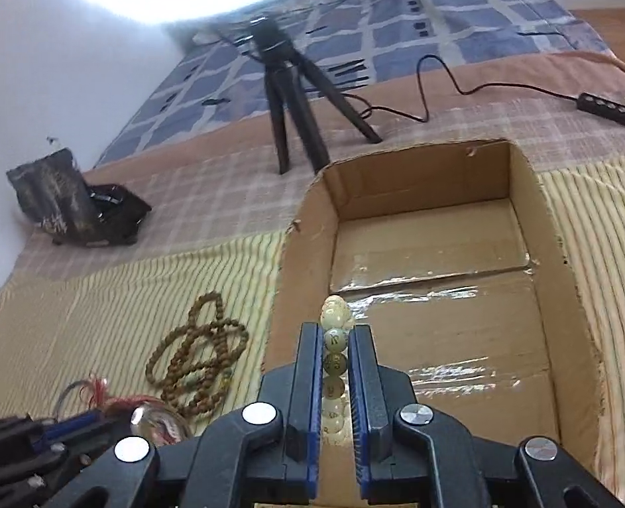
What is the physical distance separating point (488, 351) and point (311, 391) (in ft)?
0.649

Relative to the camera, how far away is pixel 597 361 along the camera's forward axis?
15.8 centimetres

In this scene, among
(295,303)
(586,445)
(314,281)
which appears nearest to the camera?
(586,445)

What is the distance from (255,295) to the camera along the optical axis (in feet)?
1.167

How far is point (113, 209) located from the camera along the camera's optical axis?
0.469m

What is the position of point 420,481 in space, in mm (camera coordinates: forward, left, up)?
(64, -19, -41)

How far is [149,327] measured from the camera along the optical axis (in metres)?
0.379

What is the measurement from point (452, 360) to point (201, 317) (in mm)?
223

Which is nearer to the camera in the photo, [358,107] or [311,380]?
[311,380]

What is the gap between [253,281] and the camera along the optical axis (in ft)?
1.199

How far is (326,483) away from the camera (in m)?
0.227

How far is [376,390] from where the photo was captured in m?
0.086

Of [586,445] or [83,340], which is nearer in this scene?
[586,445]

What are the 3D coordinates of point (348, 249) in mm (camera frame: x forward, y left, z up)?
(342, -31, 4)

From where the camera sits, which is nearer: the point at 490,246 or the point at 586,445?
the point at 586,445

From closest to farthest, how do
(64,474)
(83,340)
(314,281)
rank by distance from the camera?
1. (64,474)
2. (314,281)
3. (83,340)

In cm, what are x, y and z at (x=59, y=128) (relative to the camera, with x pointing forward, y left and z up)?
(70.8, 53.5, 25.1)

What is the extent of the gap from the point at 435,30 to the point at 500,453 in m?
0.752

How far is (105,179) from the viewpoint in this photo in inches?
25.83

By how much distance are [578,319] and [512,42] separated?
0.533 m

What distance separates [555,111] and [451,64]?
0.210 m

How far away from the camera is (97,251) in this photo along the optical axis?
1.672 ft

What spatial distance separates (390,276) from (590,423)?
188 millimetres
